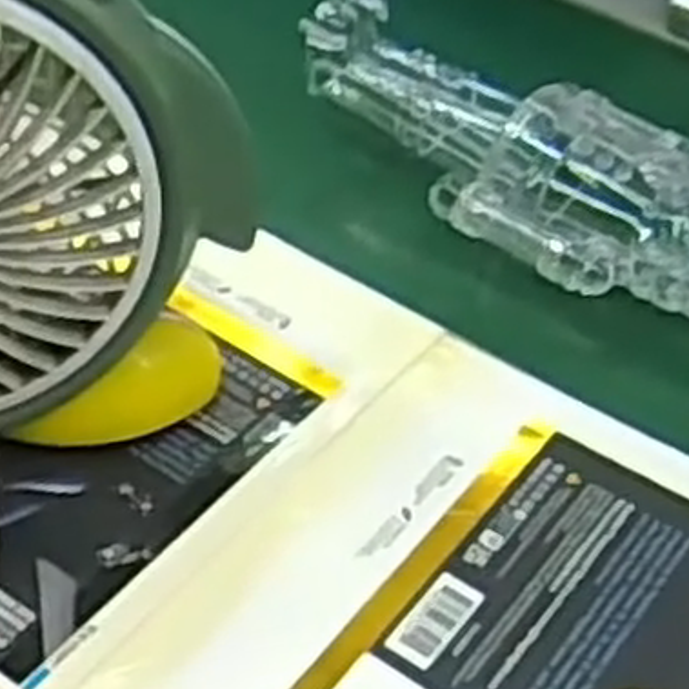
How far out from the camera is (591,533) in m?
0.580

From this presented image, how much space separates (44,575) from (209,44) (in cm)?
39.6

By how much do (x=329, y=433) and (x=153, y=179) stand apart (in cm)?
14.7

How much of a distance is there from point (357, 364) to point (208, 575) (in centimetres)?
13.0

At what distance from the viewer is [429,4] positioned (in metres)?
0.806

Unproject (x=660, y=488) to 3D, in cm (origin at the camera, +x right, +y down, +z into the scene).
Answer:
(13.4, 6.1, 59.6)

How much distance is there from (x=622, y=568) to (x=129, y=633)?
0.646 ft

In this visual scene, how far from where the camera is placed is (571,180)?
2.230ft

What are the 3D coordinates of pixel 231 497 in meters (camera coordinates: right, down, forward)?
(-0.047, 0.063, 0.588)

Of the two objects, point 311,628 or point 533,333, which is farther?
point 533,333

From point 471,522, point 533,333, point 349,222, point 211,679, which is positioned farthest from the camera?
point 349,222

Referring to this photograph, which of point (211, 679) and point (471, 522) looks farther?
point (471, 522)

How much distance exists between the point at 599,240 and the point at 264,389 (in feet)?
0.577

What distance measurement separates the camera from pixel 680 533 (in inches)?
22.83

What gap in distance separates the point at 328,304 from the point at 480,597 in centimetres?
17.2

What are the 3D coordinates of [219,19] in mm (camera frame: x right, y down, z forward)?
(-73, -191, 839)

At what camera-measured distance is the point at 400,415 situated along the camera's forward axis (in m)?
0.620

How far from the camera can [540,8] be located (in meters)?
0.786

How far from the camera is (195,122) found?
53.1 cm

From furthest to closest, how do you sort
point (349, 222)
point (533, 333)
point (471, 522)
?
point (349, 222)
point (533, 333)
point (471, 522)

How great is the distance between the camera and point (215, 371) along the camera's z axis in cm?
61.6

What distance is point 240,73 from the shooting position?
33.16 inches
